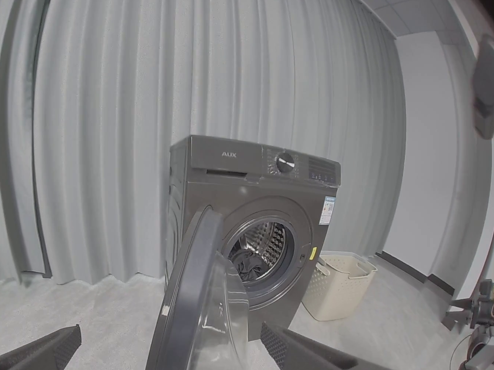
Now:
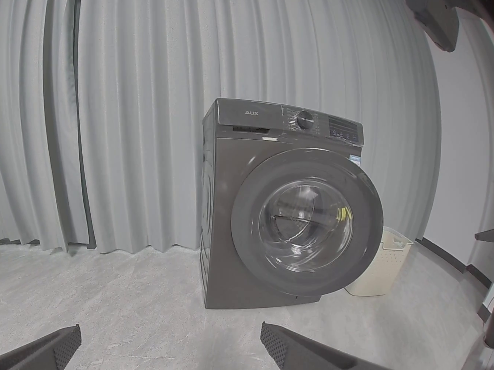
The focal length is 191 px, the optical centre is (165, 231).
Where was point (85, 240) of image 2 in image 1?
[40, 269]
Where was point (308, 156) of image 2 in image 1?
[285, 199]
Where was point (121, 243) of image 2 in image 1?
[79, 273]
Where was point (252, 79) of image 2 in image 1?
[225, 101]
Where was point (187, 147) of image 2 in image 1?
[151, 173]
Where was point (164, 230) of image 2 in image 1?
[125, 259]
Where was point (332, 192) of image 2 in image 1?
[305, 233]
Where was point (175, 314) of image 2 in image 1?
[141, 358]
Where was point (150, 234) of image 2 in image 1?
[111, 263]
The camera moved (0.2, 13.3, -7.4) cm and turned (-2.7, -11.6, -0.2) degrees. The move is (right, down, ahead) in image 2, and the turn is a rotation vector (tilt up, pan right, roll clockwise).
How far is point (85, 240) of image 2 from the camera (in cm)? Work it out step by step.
In image 1: (40, 269)
Lens distortion: too large to triangulate
Estimated depth ≈ 140.8 cm
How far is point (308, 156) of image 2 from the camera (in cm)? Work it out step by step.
In image 1: (285, 199)
Lens distortion: too large to triangulate
Estimated depth ≈ 53.7 cm
